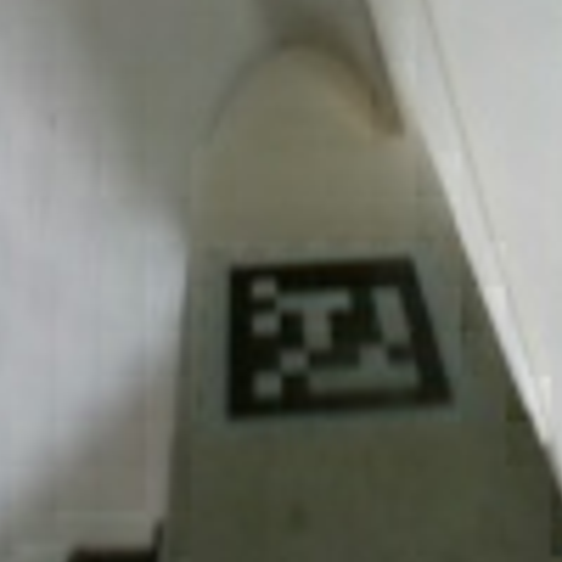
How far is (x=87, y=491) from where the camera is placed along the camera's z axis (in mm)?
156

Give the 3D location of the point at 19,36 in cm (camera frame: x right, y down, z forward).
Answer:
(-4.1, -2.2, 13.9)

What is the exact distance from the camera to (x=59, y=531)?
0.158 m

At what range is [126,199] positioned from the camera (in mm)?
146

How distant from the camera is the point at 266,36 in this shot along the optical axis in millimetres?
141

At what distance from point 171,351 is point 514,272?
0.059 metres

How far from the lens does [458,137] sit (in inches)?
4.64

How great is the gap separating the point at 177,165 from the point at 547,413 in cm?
6.2

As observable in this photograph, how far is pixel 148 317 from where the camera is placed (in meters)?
0.150

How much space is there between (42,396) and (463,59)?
79 mm

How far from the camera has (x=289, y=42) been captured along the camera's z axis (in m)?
0.141

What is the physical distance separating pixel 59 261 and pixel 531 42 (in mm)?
78

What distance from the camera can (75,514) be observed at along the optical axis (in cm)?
15.7

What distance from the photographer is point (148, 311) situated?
15.0 cm

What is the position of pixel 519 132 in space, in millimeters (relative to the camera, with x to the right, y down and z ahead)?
(32, -11, 118)

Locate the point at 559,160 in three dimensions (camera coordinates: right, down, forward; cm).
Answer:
(3.7, -0.9, 11.9)
